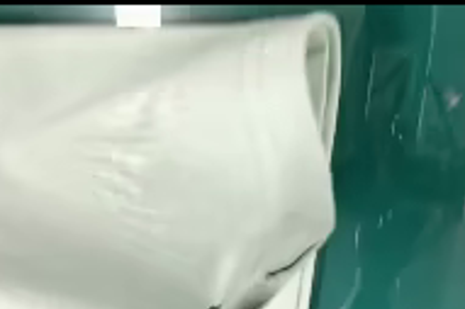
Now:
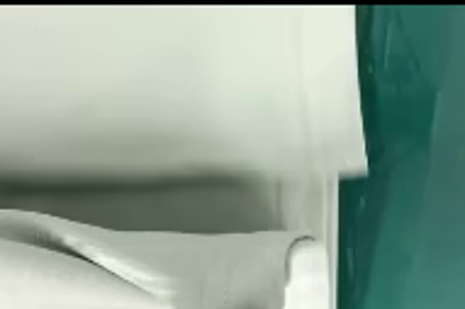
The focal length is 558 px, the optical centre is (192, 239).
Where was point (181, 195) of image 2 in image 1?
out of view
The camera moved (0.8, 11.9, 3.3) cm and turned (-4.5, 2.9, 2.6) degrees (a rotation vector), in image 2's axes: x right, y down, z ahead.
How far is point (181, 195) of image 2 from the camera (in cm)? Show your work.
In image 1: out of view, so can't triangulate
Estimated depth: about 25.1 cm
